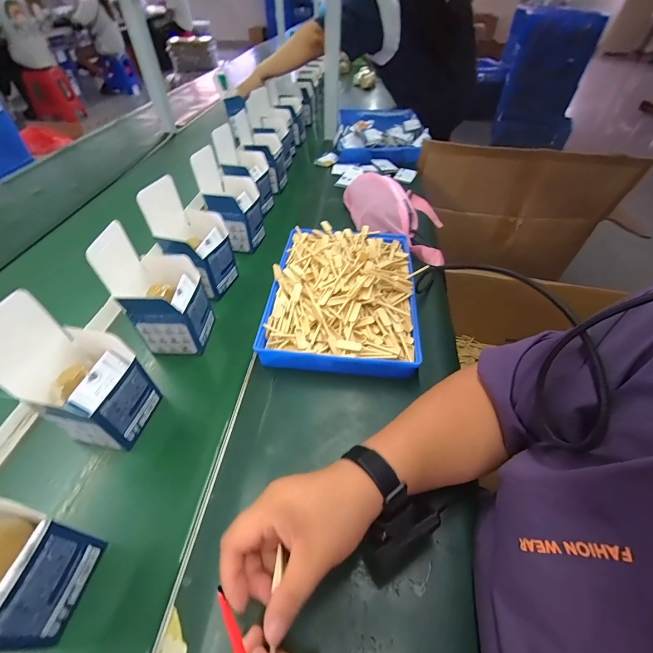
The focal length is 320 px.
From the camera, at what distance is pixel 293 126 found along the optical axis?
1.022 meters

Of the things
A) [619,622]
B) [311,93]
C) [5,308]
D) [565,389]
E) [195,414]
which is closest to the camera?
[619,622]

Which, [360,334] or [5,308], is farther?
[360,334]

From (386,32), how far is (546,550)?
53.99 inches

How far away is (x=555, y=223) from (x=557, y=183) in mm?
151

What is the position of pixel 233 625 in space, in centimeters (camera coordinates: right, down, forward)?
(-6.3, 20.3, 22.0)

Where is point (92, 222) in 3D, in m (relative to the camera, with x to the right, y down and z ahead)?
(-0.729, -0.323, 1.009)

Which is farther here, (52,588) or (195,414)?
(195,414)

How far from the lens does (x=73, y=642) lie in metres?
0.302

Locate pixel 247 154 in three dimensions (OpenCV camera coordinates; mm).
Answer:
(-185, -401, 755)

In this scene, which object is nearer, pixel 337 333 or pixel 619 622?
pixel 619 622

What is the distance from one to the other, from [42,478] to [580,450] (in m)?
0.559

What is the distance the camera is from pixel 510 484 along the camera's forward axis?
27.7cm

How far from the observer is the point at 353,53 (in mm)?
1212

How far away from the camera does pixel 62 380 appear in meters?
0.367

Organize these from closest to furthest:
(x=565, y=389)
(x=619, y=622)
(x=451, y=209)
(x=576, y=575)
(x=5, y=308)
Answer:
(x=619, y=622) → (x=576, y=575) → (x=565, y=389) → (x=5, y=308) → (x=451, y=209)

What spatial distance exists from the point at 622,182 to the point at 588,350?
3.167 feet

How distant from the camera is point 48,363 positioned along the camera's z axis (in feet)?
1.170

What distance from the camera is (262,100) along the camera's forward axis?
3.072 feet

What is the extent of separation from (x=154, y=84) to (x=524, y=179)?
1.164 meters

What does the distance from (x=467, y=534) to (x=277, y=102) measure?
1250mm

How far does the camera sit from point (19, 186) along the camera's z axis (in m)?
0.989

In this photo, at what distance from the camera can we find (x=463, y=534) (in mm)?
324
